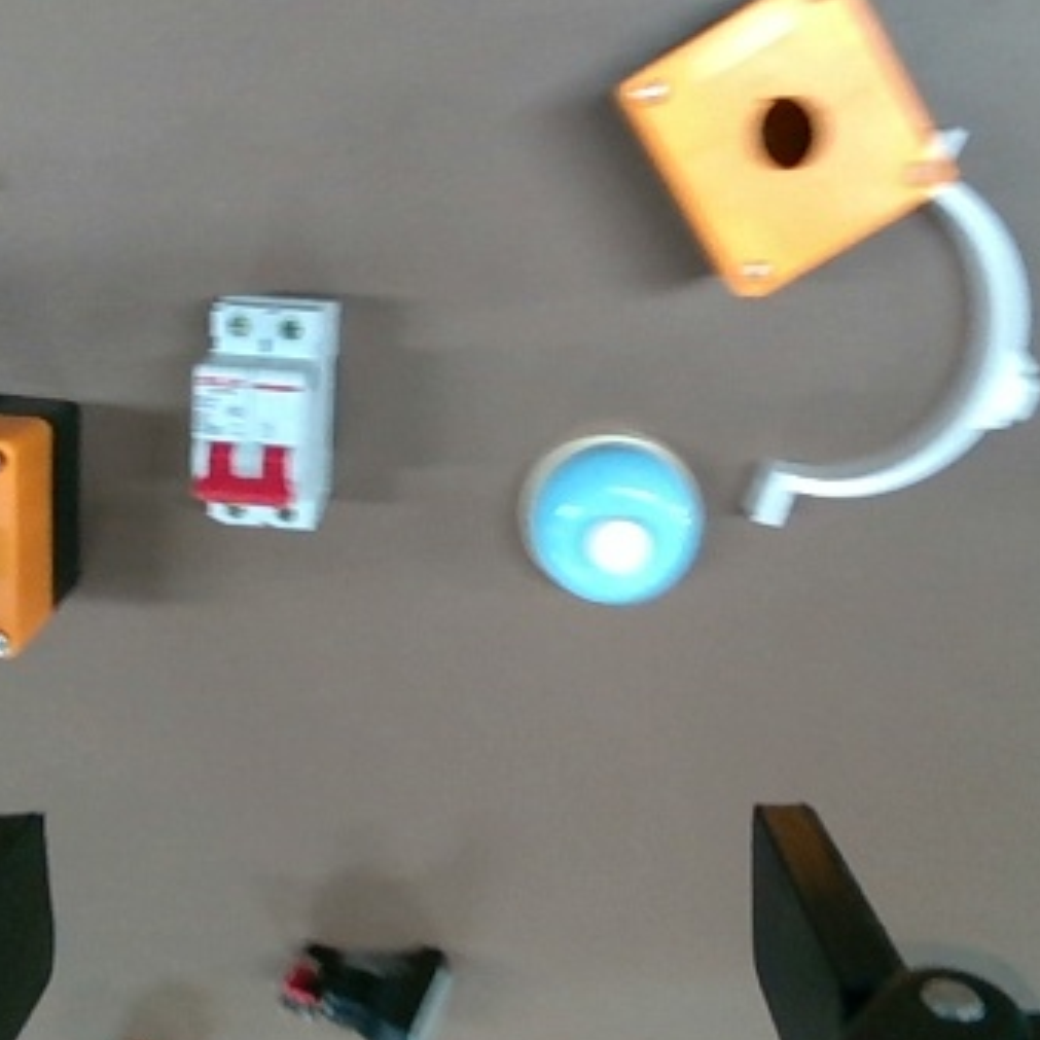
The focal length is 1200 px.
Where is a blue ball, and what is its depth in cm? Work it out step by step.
Location: (612, 513)
Edge pixels: (523, 520), (702, 520)
Size in pixels = 702 − 523 = 179 px
True size ≈ 6.4 cm
Distance = focal length × true size / size in pixels = 1200 × 6.4 / 179 = 42.9 cm
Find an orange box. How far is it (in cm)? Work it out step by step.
Location: (785, 128)
Edge pixels: (725, 19), (856, 243)
Size in pixels = √((856 − 725)² + (243 − 19)²) = 259 px
True size ≈ 7.9 cm
Distance = focal length × true size / size in pixels = 1200 × 7.9 / 259 = 36.6 cm
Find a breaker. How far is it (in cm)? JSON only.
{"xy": [263, 390], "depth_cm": 38.3}
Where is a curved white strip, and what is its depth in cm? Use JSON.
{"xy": [998, 393], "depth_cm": 42.2}
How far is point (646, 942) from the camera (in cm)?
49.6
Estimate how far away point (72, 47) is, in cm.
42.6
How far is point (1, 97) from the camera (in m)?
0.430
